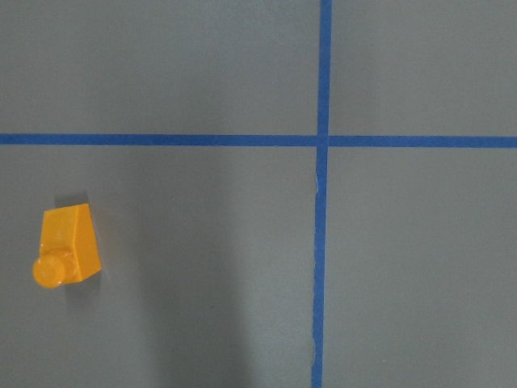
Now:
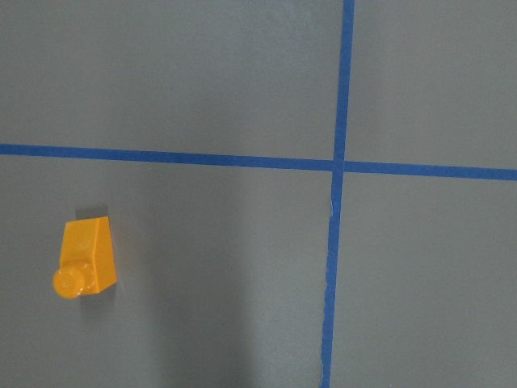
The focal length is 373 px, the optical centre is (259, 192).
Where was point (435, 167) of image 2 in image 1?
[422, 138]
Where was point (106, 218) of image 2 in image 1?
[86, 205]
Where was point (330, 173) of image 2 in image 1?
[315, 148]
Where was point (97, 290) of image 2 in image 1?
[79, 279]
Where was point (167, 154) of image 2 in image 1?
[146, 136]
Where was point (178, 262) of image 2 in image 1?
[163, 246]
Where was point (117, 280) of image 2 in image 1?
[101, 268]
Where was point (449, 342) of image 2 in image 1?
[442, 315]
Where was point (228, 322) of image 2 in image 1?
[217, 306]
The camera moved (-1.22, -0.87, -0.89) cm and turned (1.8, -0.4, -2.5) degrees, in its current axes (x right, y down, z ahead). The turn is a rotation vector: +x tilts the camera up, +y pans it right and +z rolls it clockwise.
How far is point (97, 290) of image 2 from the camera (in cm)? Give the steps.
In image 1: (79, 279)
Lens distortion: small
With the camera's turn undone = (79, 279) rotated by (-1.8, 0.4, 2.5) degrees = (77, 283)
Shift in x = 77 - 97 = -20 px
Pixels from centre = 77 - 259 = -182 px
Depth = (focal length * move right - pixels from centre * move ahead) / shift = (373 * (-1.22) - (-182) * (-0.89)) / (-20) = (-455.06 - 161.98) / (-20) = -617.04 / (-20) = 30.9 cm
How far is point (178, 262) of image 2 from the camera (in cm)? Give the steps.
In image 1: (163, 246)
Lens distortion: small
With the camera's turn undone = (163, 246) rotated by (-1.8, 0.4, 2.5) degrees = (163, 254)
Shift in x = 163 - 178 = -15 px
Pixels from centre = 163 - 259 = -96 px
Depth = (focal length * move right - pixels from centre * move ahead) / shift = (373 * (-1.22) - (-96) * (-0.89)) / (-15) = (-455.06 - 85.44) / (-15) = -540.5 / (-15) = 36.0 cm
